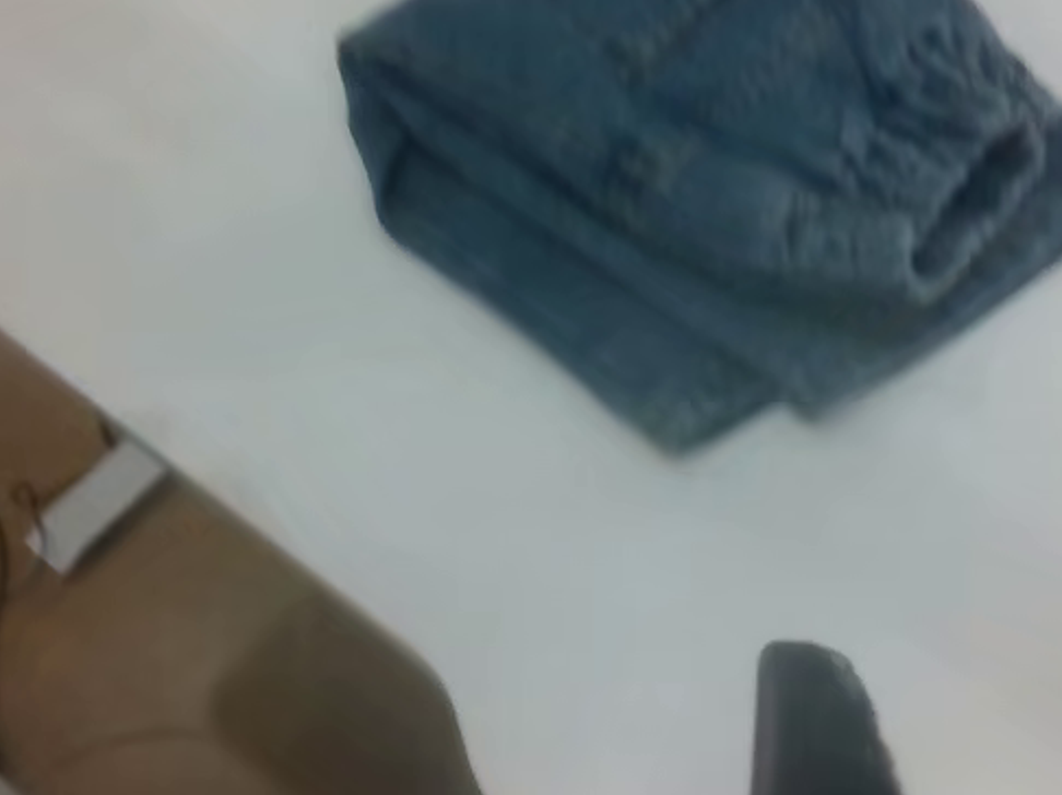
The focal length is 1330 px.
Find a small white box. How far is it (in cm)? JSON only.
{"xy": [90, 499], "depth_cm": 50.6}
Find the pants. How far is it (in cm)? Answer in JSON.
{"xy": [728, 127], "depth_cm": 55.1}
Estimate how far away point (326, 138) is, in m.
0.58
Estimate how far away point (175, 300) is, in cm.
54.5
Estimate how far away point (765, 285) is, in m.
0.50
